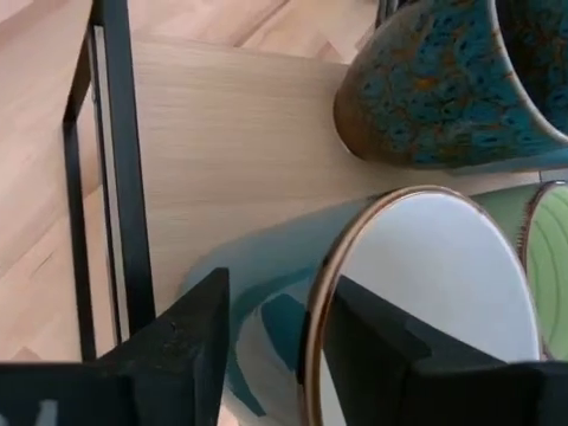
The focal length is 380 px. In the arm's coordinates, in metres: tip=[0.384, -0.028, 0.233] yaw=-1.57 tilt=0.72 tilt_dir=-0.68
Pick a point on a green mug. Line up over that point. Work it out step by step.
Green mug: pixel (548, 218)
Going straight down, the gripper lands at: (173, 281)
Gap right in the image ≈ 0.160 m
Gap up in the image ≈ 0.032 m
Image right, in the arm's axes = (cos(yaw), sin(yaw)) = (cos(-1.57), sin(-1.57)) = (0.001, -1.000)
Image up, in the arm's axes = (-sin(yaw), cos(yaw)) = (1.000, 0.001)
Move = gap right × image right + gap up × image up = 0.160 × (0.001, -1.000) + 0.032 × (1.000, 0.001) = (0.032, -0.160) m
New position = tip + move = (0.384, -0.028) + (0.032, -0.160) = (0.416, -0.188) m
Length of the move = √(0.032² + (-0.160)²) = 0.163 m
Lined up before the move (within 0.02 m)? 0.163 ≥ 0.02, so no
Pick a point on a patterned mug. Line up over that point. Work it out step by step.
Patterned mug: pixel (475, 86)
Going straight down, the gripper lands at: (173, 281)
Gap right in the image ≈ 0.099 m
Gap up in the image ≈ 0.083 m
Image right, in the arm's axes = (cos(yaw), sin(yaw)) = (cos(-1.57), sin(-1.57)) = (0.001, -1.000)
Image up, in the arm's axes = (-sin(yaw), cos(yaw)) = (1.000, 0.001)
Move = gap right × image right + gap up × image up = 0.099 × (0.001, -1.000) + 0.083 × (1.000, 0.001) = (0.083, -0.099) m
New position = tip + move = (0.384, -0.028) + (0.083, -0.099) = (0.467, -0.127) m
Length of the move = √(0.083² + (-0.099)²) = 0.129 m
Lined up before the move (within 0.02 m)? 0.129 ≥ 0.02, so no
